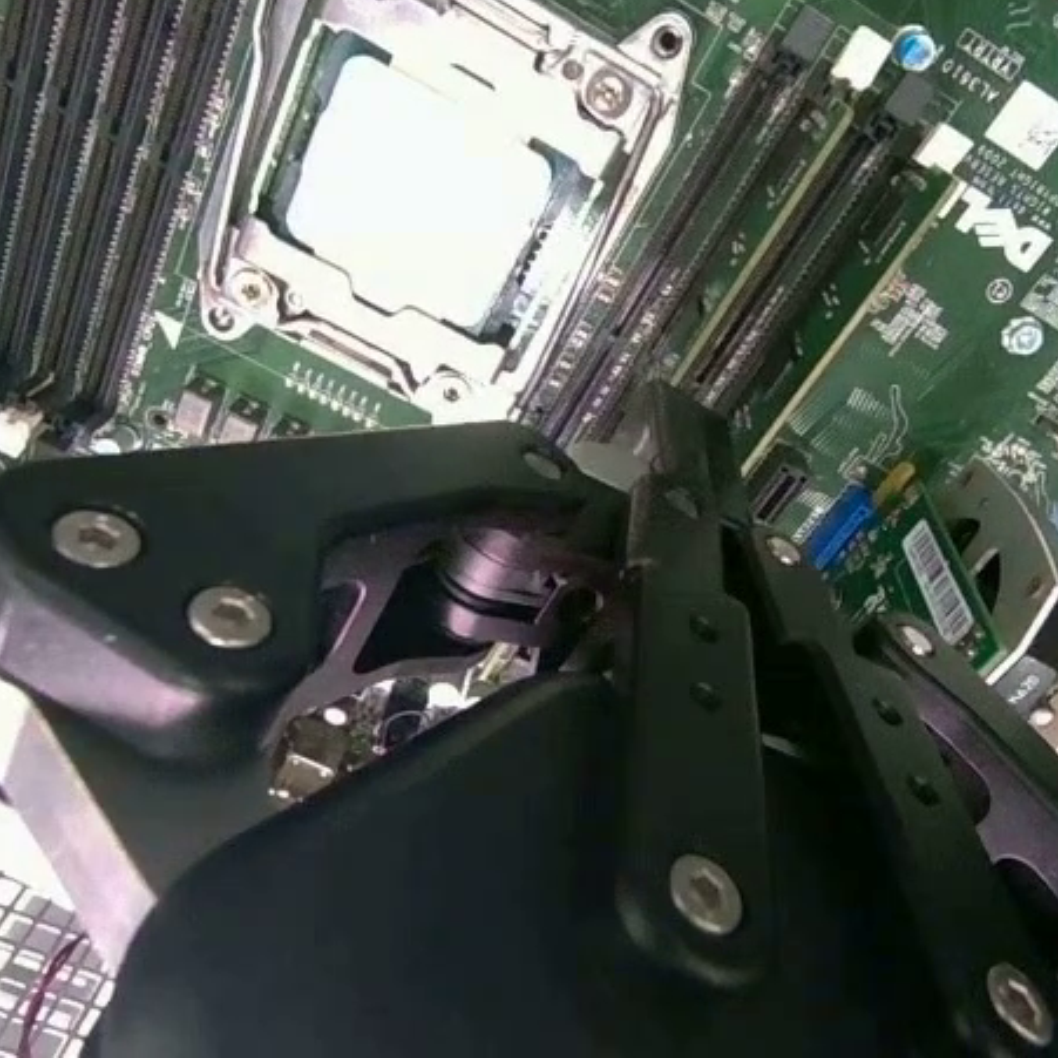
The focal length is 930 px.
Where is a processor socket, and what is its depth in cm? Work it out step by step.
Location: (439, 156)
Endpoints: (245, 124), (614, 235)
Size in the image = √((614 − 245)² + (235 − 124)²) = 385 px
Physical size ≈ 7.4 cm
Depth = focal length × physical size / size in the image = 930 × 7.4 / 385 = 17.9 cm
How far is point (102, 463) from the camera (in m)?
0.080
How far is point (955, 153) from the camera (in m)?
0.156
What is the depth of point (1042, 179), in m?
0.177
